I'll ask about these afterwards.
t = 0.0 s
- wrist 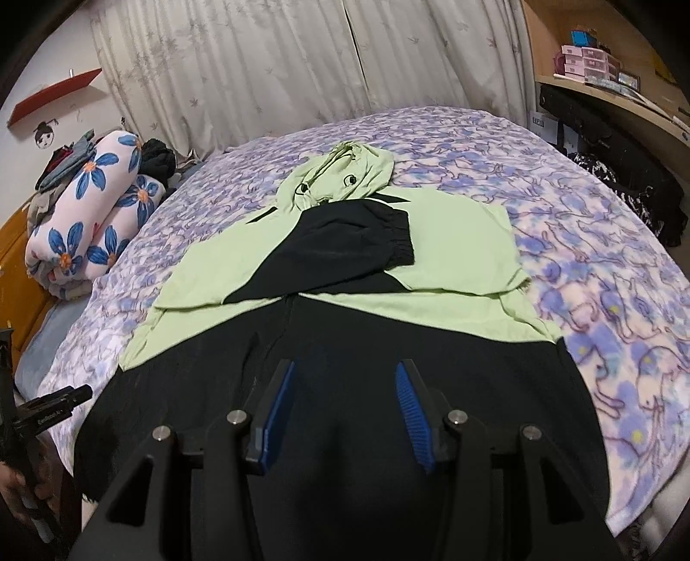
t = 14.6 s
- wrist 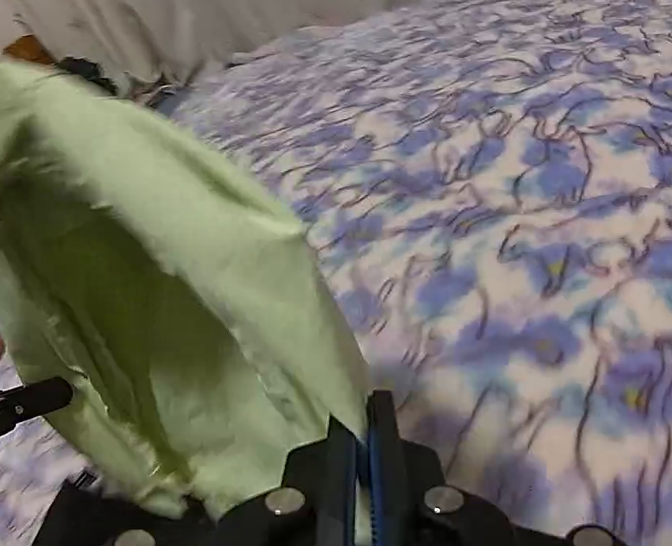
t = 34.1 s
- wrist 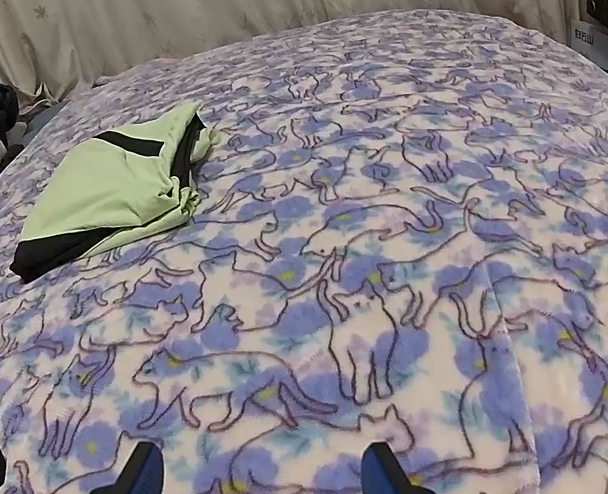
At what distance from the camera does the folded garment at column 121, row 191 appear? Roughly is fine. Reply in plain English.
Measured from the camera, the folded garment at column 121, row 191 is 484 mm away.
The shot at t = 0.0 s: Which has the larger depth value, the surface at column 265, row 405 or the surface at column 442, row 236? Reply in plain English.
Ranking the surface at column 265, row 405 and the surface at column 442, row 236 by depth, the farther comes out as the surface at column 442, row 236.
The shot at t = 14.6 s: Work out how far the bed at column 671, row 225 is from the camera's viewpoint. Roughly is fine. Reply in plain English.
The camera is separated from the bed at column 671, row 225 by 281 mm.
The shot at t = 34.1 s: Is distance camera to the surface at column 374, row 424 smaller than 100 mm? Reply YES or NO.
NO
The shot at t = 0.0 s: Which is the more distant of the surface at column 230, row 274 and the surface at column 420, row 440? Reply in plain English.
Of the surface at column 230, row 274 and the surface at column 420, row 440, the one farther from the camera is the surface at column 230, row 274.
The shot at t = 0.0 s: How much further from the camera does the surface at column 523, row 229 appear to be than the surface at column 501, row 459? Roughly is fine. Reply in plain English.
The depth gap between the surface at column 501, row 459 and the farther surface at column 523, row 229 is 266 mm.
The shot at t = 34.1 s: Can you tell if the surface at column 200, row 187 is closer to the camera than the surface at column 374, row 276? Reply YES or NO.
NO
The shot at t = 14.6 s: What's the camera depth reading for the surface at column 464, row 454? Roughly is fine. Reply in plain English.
Relative to the camera, the surface at column 464, row 454 sits at a depth of 263 mm.
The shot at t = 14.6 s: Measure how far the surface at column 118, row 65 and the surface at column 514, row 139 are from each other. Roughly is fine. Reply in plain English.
In the real scene, the surface at column 118, row 65 and the surface at column 514, row 139 are separated by 1265 mm, point to point.
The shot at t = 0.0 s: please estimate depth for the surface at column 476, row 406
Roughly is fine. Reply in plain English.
Looking through the camera, the surface at column 476, row 406 is about 163 mm away.
